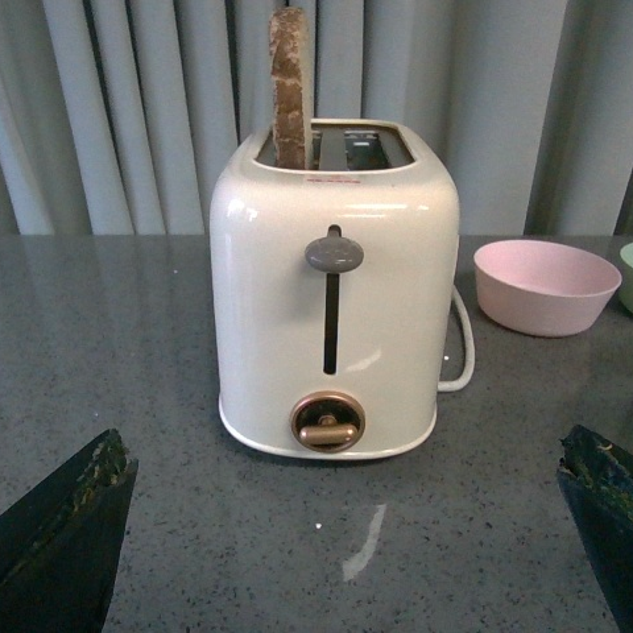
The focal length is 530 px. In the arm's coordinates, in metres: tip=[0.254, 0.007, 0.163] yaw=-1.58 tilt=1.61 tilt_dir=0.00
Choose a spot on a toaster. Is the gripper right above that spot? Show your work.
Toaster: pixel (334, 253)
Going straight down, the gripper lands: below the image
Gap right in the image ≈ 0.009 m
Gap up in the image ≈ 0.114 m
Image right, in the arm's axes = (cos(yaw), sin(yaw)) = (cos(-1.58), sin(-1.58)) = (-0.009, -1.000)
Image up, in the arm's axes = (-sin(yaw), cos(yaw)) = (1.000, -0.009)
Move = gap right × image right + gap up × image up = 0.009 × (-0.009, -1.000) + 0.114 × (1.000, -0.009) = (0.114, -0.010) m
New position = tip + move = (0.254, 0.007) + (0.114, -0.010) = (0.368, -0.003) m
Distance to move = √(0.114² + (-0.010)²) = 0.114 m
Lined up (within 0.02 m)? 0.114 ≥ 0.02, so no
